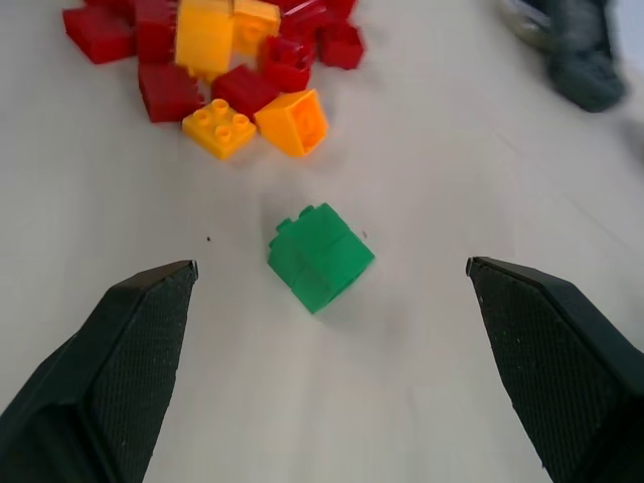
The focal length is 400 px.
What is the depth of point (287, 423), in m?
0.183
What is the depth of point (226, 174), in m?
0.244
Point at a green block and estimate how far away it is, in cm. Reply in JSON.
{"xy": [319, 258], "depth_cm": 19.4}
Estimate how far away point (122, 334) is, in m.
0.064
